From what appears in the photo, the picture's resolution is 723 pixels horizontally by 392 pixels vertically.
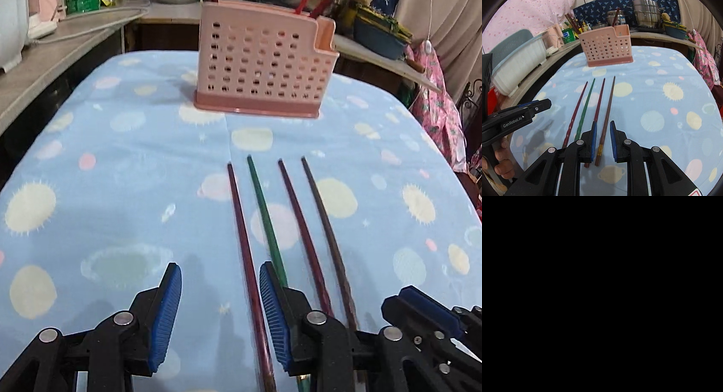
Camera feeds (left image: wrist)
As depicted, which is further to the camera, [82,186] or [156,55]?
[156,55]

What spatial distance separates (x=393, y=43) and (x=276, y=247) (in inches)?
35.98

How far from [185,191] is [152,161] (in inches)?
2.13

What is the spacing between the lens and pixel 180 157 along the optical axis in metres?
0.267

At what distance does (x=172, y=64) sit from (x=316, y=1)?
663 mm

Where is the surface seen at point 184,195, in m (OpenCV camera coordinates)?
(-0.052, 0.000, 0.236)

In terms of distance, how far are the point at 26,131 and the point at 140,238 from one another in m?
0.505

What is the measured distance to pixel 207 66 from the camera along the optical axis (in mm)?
292

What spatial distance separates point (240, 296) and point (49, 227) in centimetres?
17.8

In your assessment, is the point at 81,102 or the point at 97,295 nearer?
the point at 97,295

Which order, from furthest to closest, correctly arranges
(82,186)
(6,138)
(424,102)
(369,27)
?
1. (424,102)
2. (369,27)
3. (6,138)
4. (82,186)

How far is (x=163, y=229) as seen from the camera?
0.687 feet

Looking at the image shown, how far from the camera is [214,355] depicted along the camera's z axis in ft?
0.503

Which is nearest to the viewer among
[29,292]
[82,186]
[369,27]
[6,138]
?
[29,292]

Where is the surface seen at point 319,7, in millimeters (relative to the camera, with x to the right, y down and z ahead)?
(101, -228, 246)

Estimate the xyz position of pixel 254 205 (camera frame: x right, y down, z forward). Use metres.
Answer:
(0.013, 0.009, 0.242)

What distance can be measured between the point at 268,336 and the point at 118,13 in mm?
748

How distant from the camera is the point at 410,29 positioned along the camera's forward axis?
88.6cm

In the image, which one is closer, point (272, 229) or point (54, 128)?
point (272, 229)

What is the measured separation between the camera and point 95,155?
0.250 metres

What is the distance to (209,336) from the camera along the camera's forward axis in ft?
0.529

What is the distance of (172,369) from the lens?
141mm

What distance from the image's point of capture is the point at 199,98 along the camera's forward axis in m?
0.328
